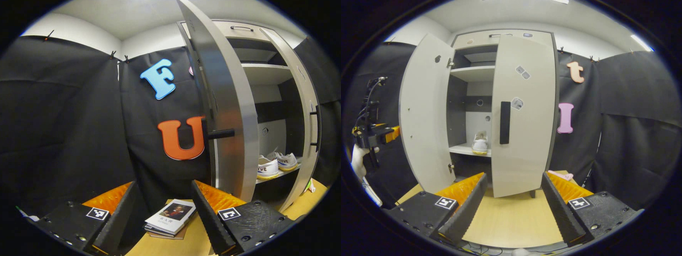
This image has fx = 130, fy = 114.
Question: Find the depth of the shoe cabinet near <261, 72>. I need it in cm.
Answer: 33.8 cm

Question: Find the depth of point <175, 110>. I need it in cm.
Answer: 85.3 cm

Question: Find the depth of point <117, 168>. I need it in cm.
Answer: 72.8 cm

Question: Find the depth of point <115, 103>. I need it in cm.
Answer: 81.3 cm

